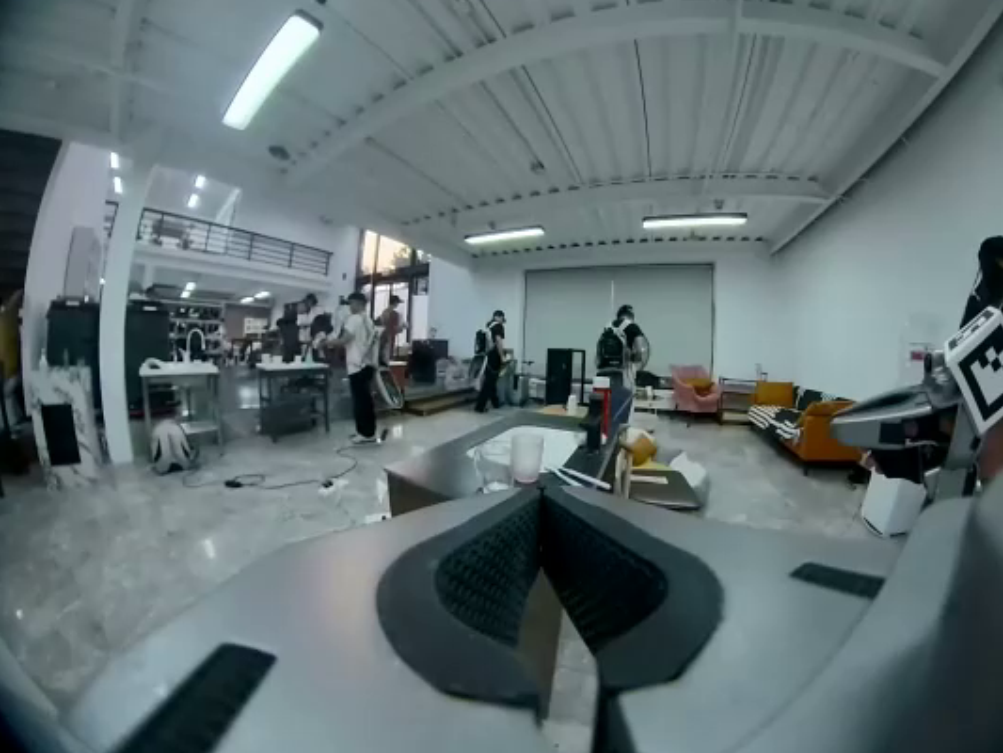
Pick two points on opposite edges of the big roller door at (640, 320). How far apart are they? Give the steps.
Physical span ≈ 330.3 cm
Opposite edges: (524, 320), (712, 320)
Span in the image = 712 - 524 = 188 px
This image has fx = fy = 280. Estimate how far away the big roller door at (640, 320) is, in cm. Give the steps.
Depth = focal length · physical span / span in the image = 280 · 330.3 / 188 = 491.9 cm
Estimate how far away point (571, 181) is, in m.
2.879
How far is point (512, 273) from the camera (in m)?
5.204
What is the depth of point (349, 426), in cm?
298.8
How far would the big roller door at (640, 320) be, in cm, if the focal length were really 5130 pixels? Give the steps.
Depth = focal length · physical span / span in the image = 5130 · 330.3 / 188 = 9013.0 cm
